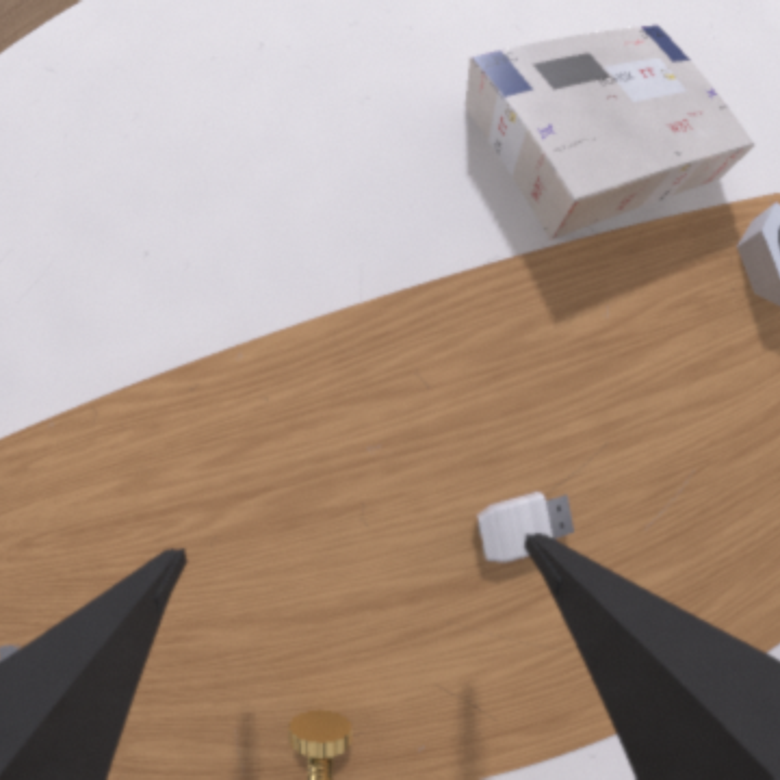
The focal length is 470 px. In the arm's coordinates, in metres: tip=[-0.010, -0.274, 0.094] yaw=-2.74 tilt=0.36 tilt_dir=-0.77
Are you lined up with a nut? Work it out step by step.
Nut: at (768, 258)
Where the gripper would land: (378, 513)
Gap right in the picture ≈ 0.171 m
Gap up in the picture ≈ 0.086 m
Picture right, in the arm's axes = (cos(yaw), sin(yaw)) = (cos(-2.74), sin(-2.74)) = (-0.920, -0.391)
Picture up, in the arm's axes = (-sin(yaw), cos(yaw)) = (0.391, -0.920)
Move = gap right · picture right + gap up · picture up = 0.171 · (-0.920, -0.391) + 0.086 · (0.391, -0.920) = (-0.124, -0.146) m
Target = tip + move = (-0.010, -0.274) + (-0.124, -0.146) = (-0.134, -0.420) m
Length of the move = √((-0.124)² + (-0.146)²) = 0.192 m
Lined up (within 0.02 m)? 0.192 ≥ 0.02, so no
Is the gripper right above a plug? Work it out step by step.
Plug: at (521, 518)
Where the gripper would land: (378, 513)
Gap right in the picture ≈ 0.050 m
Gap up in the picture ≈ -0.004 m
Picture right, in the arm's axes = (cos(yaw), sin(yaw)) = (cos(-2.74), sin(-2.74)) = (-0.920, -0.391)
Picture up, in the arm's axes = (-sin(yaw), cos(yaw)) = (0.391, -0.920)
Move = gap right · picture right + gap up · picture up = 0.050 · (-0.920, -0.391) + (-0.004) · (0.391, -0.920) = (-0.048, -0.016) m
Target = tip + move = (-0.010, -0.274) + (-0.048, -0.016) = (-0.058, -0.290) m
Length of the move = √((-0.048)² + (-0.016)²) = 0.051 m
Lined up (within 0.02 m)? 0.051 ≥ 0.02, so no
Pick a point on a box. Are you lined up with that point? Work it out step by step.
Box: at (601, 122)
Where the gripper would land: (378, 513)
Gap right in the picture ≈ 0.094 m
Gap up in the picture ≈ 0.134 m
Picture right, in the arm's axes = (cos(yaw), sin(yaw)) = (cos(-2.74), sin(-2.74)) = (-0.920, -0.391)
Picture up, in the arm's axes = (-sin(yaw), cos(yaw)) = (0.391, -0.920)
Move = gap right · picture right + gap up · picture up = 0.094 · (-0.920, -0.391) + 0.134 · (0.391, -0.920) = (-0.034, -0.160) m
Target = tip + move = (-0.010, -0.274) + (-0.034, -0.160) = (-0.044, -0.434) m
Length of the move = √((-0.034)² + (-0.160)²) = 0.164 m
Lined up (within 0.02 m)? 0.164 ≥ 0.02, so no
